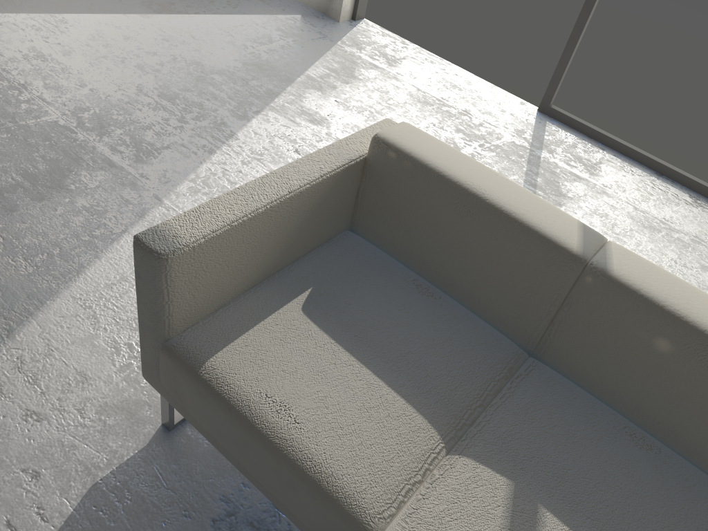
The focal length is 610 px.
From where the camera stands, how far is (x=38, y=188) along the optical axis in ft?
6.74

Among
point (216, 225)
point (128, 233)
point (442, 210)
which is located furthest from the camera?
point (128, 233)

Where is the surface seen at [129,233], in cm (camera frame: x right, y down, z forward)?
(-73, -10, 198)

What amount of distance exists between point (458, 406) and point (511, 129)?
2.07 metres

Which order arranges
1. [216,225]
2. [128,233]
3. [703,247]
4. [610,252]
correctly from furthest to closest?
[703,247] > [128,233] > [610,252] > [216,225]

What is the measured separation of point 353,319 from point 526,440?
0.44 meters

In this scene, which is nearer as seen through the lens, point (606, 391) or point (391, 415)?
point (391, 415)

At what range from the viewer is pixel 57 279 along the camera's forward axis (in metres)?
1.79

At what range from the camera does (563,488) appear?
1160 mm

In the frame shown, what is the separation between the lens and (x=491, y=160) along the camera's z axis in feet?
9.05

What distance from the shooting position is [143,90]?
2.63 m

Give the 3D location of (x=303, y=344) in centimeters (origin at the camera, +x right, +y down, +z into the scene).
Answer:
(-11, 17, 129)

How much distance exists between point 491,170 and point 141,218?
120cm

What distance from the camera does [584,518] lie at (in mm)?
1123

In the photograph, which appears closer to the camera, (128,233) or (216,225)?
(216,225)

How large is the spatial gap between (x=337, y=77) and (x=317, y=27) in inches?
23.1

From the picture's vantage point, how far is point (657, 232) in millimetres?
2583

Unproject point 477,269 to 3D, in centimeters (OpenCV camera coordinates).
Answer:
(28, 1, 141)

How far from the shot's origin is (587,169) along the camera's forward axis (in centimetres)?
286

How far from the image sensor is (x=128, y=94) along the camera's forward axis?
8.49ft

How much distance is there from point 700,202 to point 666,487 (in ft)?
6.68

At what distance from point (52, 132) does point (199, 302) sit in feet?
4.67

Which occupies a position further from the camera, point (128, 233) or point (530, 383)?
point (128, 233)
